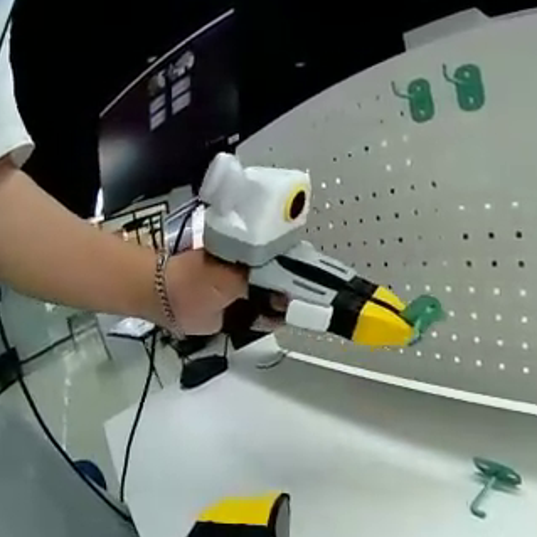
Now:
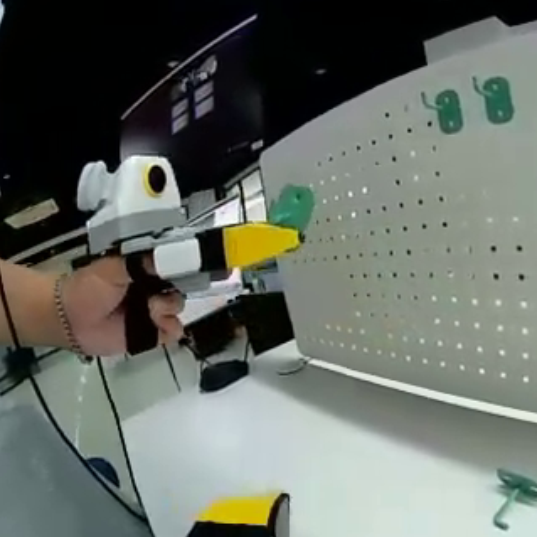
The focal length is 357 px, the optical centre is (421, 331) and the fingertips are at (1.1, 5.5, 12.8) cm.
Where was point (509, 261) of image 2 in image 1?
[481, 248]
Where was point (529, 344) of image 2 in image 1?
[503, 330]
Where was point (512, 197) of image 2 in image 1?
[485, 184]
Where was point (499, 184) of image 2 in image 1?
[471, 170]
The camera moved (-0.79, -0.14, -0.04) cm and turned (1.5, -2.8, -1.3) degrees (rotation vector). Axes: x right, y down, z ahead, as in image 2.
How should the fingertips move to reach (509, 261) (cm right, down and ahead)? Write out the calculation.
In image 1: (481, 248)
Lens distortion: small
Without the rotation = (481, 248) rotated by (-1.5, 2.8, 1.3) degrees = (500, 259)
Disparity in x = 500 - 509 = -9 px, too small to triangulate
Depth by eye ≈ 31.3 cm
Right of the camera ≈ 8.0 cm
Down from the camera ≈ -6.3 cm
Offset = (right, down, depth) - fingertips = (8.0, -6.3, 31.3) - (1.1, 5.5, 12.8) = (6.9, -11.8, 18.5) cm
Would closing now pinch that exact spot? no
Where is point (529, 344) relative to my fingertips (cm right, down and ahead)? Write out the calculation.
In image 1: (503, 330)
Lens distortion: small
Without the rotation = (503, 330) rotated by (-1.5, 2.8, 1.3) degrees = (522, 341)
Disparity in x = 522 - 529 = -7 px, too small to triangulate
Depth by eye ≈ 33.0 cm
Right of the camera ≈ 10.3 cm
Down from the camera ≈ 1.3 cm
Offset = (right, down, depth) - fingertips = (10.3, 1.3, 33.0) - (1.1, 5.5, 12.8) = (9.2, -4.2, 20.2) cm
Would closing now pinch that exact spot? no
